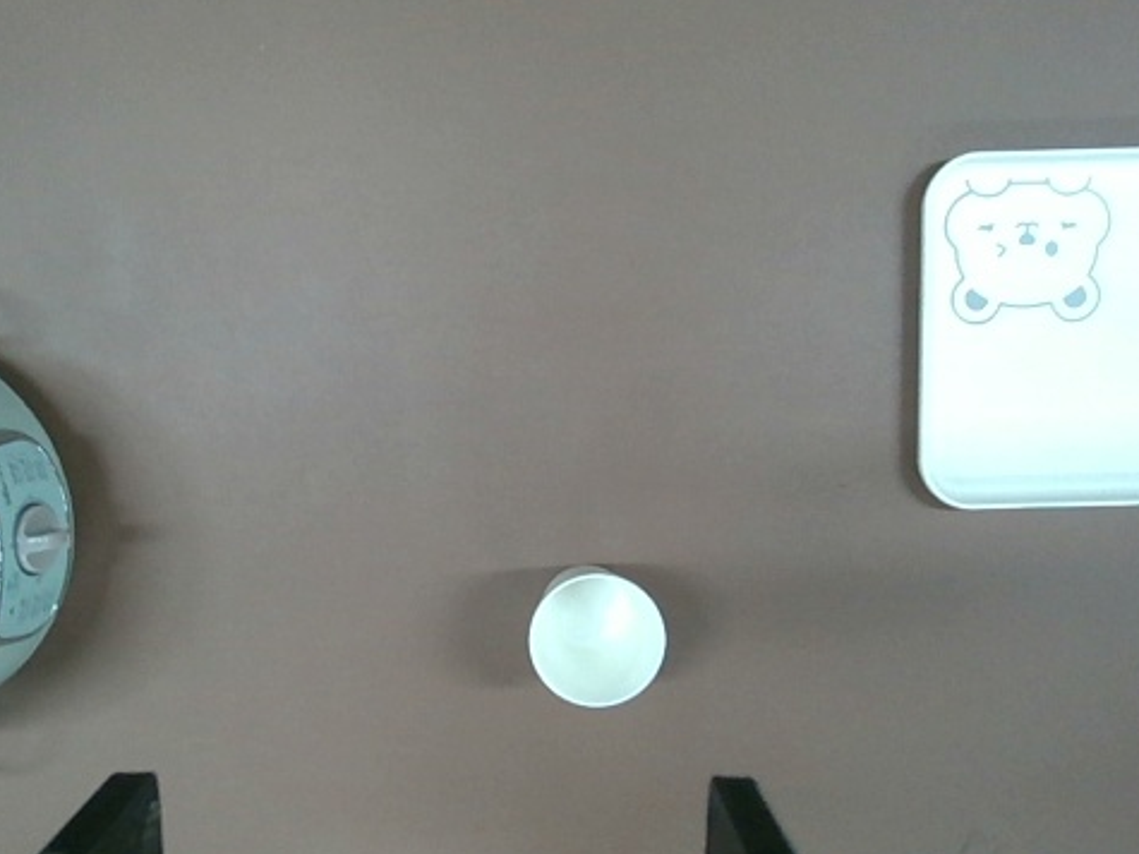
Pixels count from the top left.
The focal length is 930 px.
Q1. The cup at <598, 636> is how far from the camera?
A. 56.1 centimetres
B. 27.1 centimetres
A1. A. 56.1 centimetres

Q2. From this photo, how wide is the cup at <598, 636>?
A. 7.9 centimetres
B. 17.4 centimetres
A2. A. 7.9 centimetres

